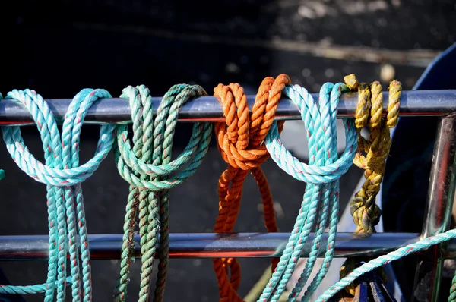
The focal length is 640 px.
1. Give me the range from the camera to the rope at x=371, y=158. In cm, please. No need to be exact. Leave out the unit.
117
